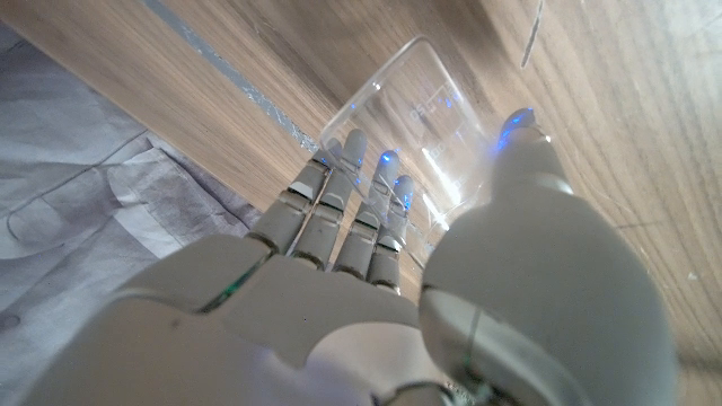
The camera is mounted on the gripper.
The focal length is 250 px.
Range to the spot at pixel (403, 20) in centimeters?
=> 14.5
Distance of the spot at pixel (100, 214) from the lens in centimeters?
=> 32.8
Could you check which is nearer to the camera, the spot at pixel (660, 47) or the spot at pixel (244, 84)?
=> spot at pixel (660, 47)
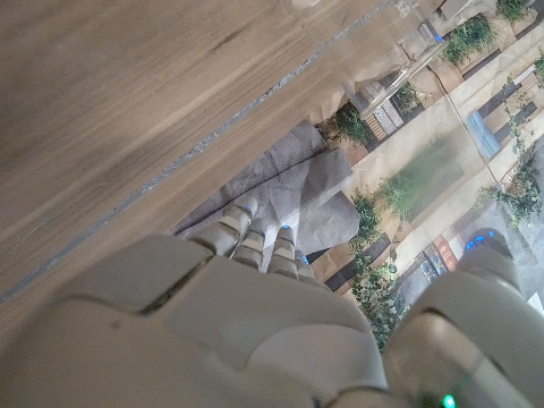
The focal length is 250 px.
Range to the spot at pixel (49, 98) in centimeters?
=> 12.9
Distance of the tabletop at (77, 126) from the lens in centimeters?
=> 15.3
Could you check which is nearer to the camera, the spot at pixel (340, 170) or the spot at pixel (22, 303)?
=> spot at pixel (22, 303)
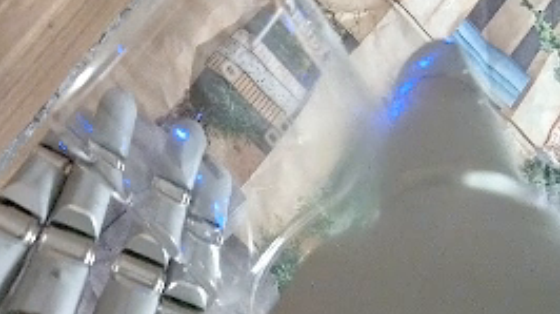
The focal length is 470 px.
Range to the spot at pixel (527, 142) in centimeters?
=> 73.7
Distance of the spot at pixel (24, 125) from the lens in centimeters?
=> 23.2
